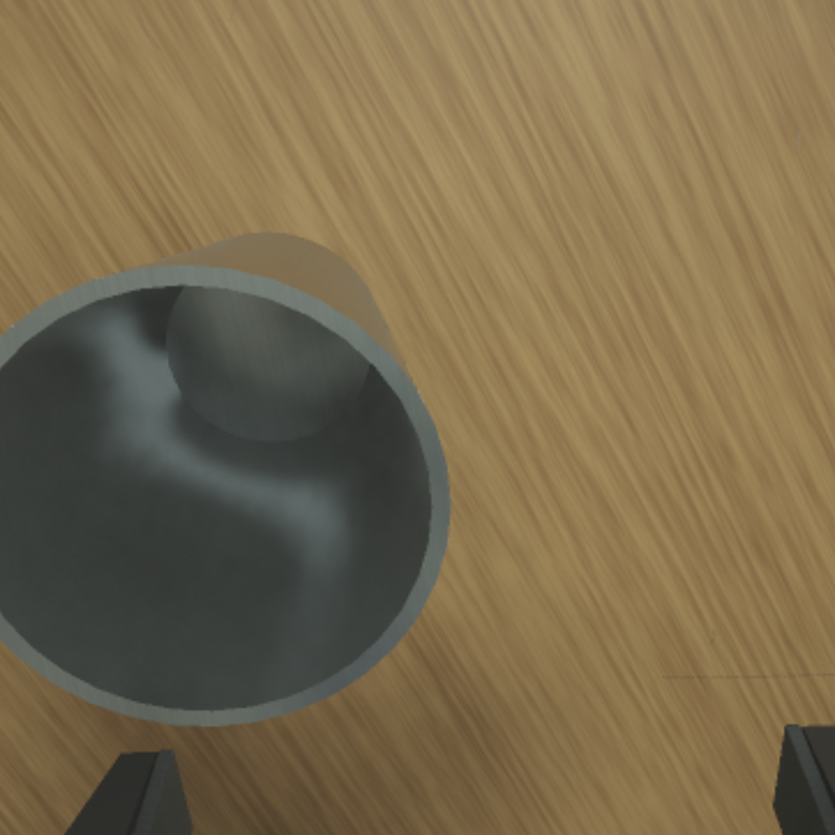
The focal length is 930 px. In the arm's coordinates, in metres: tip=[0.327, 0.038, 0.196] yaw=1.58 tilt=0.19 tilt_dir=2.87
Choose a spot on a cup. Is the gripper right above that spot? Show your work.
Cup: at (199, 485)
Spot straight below the gripper: (440, 431)
Offset right in the picture ≈ -0.055 m
Offset up in the picture ≈ 0.004 m
Picture right, in the arm's axes = (cos(yaw), sin(yaw)) = (cos(1.58), sin(1.58)) = (-0.009, 1.000)
Picture up, in the arm's axes = (-sin(yaw), cos(yaw)) = (-1.000, -0.009)
Move = offset right · picture right + offset up · picture up = -0.055 · (-0.009, 1.000) + 0.004 · (-1.000, -0.009) = (-0.004, -0.055) m
Target = tip + move = (0.327, 0.038) + (-0.004, -0.055) = (0.323, -0.017) m
Distance to move = √((-0.004)² + (-0.055)²) = 0.055 m
Lined up (within 0.02 m)? 0.055 ≥ 0.02, so no
